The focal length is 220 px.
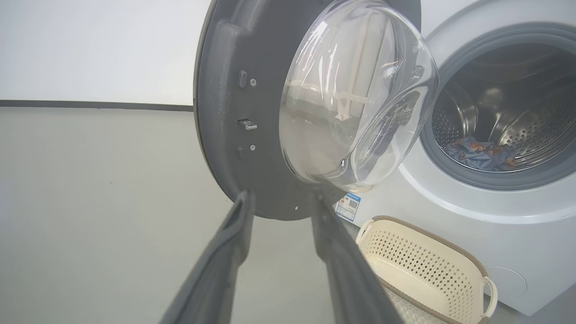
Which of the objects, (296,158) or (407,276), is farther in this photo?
(407,276)

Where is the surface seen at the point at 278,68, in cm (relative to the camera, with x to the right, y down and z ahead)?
(-0.8, -9.1, 23.2)

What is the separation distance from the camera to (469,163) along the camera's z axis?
556 millimetres

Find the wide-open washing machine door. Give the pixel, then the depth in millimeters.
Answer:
[221,135], 224 millimeters

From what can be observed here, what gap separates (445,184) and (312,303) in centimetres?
42.8

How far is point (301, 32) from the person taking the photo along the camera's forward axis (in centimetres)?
23.1

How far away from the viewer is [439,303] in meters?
0.527

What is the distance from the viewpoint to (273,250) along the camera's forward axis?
648mm

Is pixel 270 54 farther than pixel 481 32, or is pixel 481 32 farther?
pixel 481 32

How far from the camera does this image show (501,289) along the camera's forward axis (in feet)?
1.654

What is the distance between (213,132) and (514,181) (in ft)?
1.946

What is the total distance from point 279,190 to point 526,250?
0.572 m

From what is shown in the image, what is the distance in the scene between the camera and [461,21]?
39.2cm

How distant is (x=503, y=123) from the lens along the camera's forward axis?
614mm

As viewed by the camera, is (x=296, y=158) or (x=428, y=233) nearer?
(x=296, y=158)

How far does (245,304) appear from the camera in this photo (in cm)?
51.6

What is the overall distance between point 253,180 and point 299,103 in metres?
0.108

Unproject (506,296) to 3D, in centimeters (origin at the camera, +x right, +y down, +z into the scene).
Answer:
(54.0, 34.7, 50.2)
